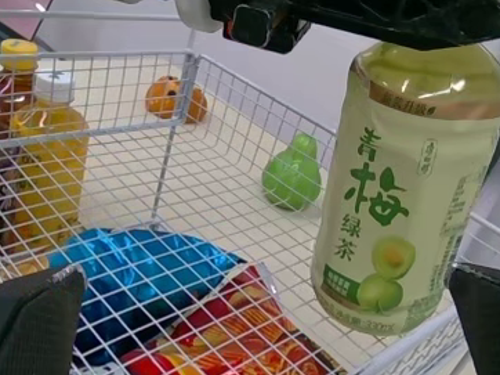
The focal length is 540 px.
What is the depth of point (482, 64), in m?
0.18
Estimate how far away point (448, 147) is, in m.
0.19
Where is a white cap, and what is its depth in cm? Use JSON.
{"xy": [53, 86], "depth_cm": 39.2}
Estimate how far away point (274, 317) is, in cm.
33.0
